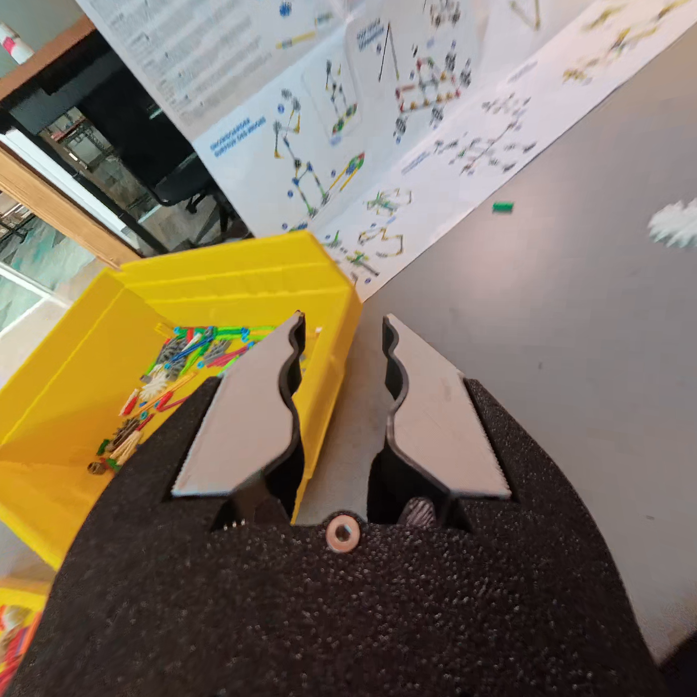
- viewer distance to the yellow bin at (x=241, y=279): 26 centimetres
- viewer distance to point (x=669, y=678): 11 centimetres
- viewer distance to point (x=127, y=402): 34 centimetres
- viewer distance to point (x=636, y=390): 17 centimetres
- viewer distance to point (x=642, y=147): 25 centimetres
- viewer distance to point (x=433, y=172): 35 centimetres
